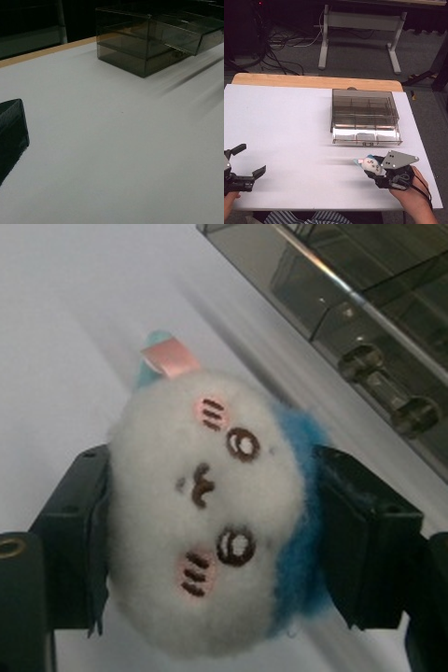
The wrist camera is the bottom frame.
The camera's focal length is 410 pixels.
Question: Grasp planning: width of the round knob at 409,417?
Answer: 1.5 centimeters

